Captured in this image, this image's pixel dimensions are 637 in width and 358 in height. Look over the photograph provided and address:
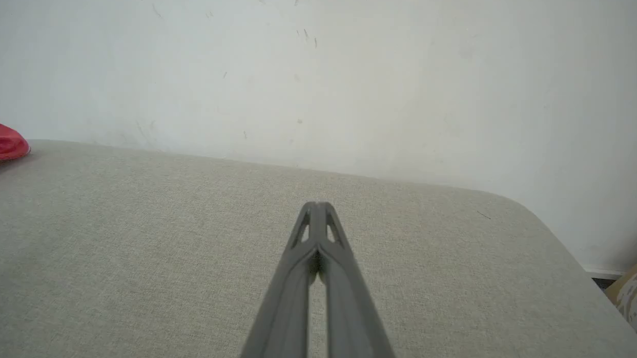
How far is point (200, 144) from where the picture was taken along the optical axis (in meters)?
0.593

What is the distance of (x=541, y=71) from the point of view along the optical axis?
416 millimetres

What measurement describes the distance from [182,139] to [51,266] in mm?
407

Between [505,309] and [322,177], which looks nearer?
[505,309]

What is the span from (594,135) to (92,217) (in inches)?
32.67

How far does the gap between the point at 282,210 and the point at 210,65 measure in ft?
1.134

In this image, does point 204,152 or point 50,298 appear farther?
point 204,152

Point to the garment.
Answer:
(6, 143)

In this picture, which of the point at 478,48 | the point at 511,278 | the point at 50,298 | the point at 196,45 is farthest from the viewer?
the point at 196,45

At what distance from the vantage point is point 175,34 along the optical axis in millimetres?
461

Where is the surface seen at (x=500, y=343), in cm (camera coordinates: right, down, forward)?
(16.0, 14.5, 21.6)

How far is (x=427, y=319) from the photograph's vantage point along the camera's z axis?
0.228m

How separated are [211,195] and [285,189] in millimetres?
103

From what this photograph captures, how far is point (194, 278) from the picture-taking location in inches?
9.37

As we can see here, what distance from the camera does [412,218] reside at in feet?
1.151

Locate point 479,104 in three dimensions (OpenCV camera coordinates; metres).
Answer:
(0.299, -0.139, 0.462)

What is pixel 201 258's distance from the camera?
0.257 meters

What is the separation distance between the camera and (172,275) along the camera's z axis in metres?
0.238
